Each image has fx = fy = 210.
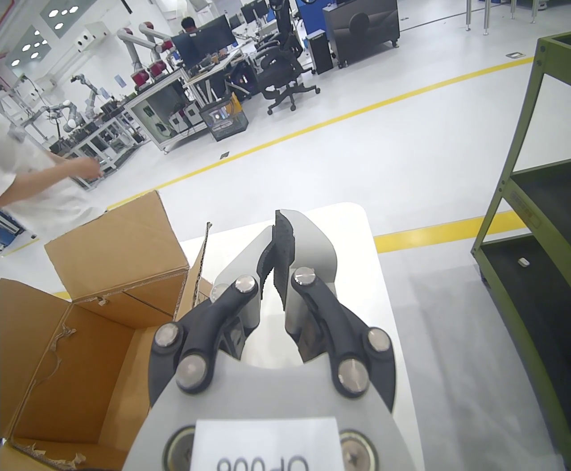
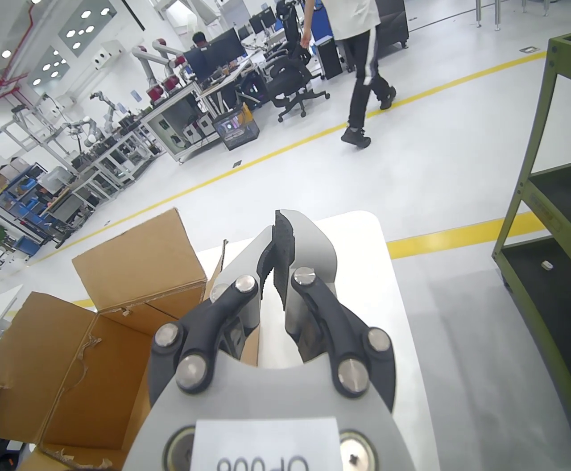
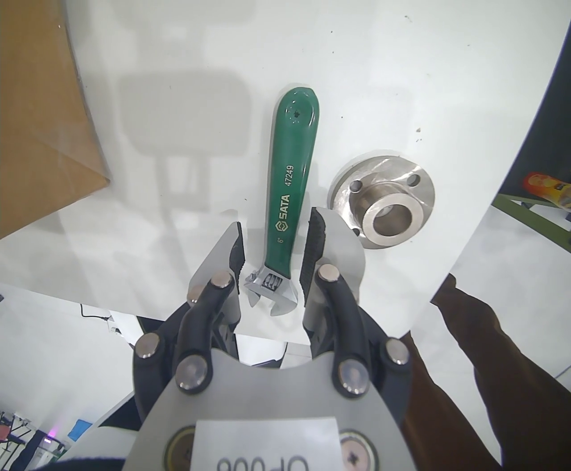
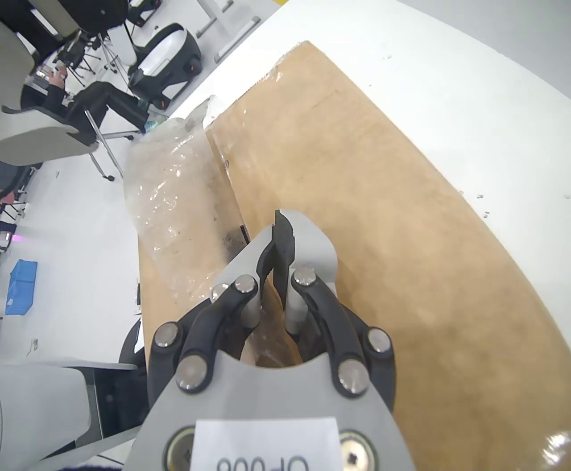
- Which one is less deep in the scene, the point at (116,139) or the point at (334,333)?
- The point at (334,333).
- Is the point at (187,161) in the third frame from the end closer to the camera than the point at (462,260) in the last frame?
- No.
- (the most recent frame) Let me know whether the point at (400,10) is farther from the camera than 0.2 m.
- Yes.
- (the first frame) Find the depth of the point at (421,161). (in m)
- 1.26 m.
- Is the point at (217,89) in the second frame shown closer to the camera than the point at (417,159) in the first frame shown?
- No.
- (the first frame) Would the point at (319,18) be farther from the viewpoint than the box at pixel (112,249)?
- Yes.
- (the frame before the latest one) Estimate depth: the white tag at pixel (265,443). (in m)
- 0.05 m.
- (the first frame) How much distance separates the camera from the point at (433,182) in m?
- 1.13 m.
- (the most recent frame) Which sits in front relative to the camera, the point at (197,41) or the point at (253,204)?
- The point at (253,204).
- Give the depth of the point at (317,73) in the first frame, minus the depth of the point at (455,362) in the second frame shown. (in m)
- 2.35 m.
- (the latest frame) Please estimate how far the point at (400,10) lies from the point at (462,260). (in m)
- 0.46 m.
